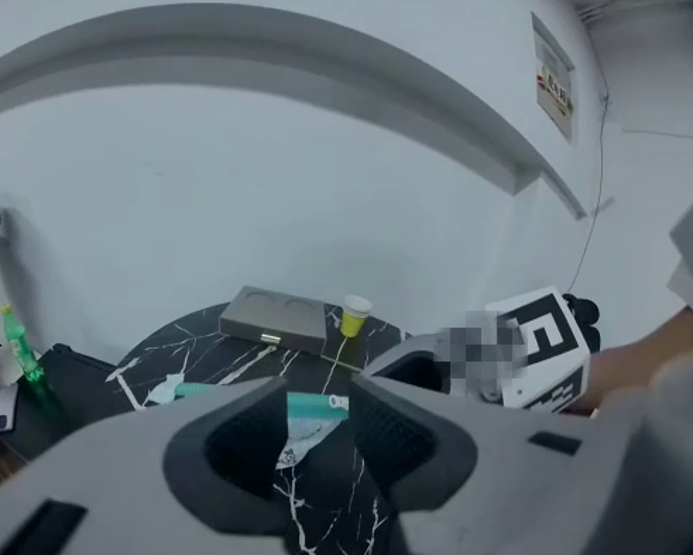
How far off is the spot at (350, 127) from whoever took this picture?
Approximately 54.4 centimeters.
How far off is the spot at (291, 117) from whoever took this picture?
Approximately 48.4 centimeters.
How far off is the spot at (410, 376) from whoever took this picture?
Approximately 20.8 centimeters.
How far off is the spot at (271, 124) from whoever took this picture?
Approximately 47.5 centimeters.
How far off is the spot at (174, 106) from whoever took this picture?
Approximately 36.2 centimeters.
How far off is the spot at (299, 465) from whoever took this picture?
Approximately 23.1 centimeters.
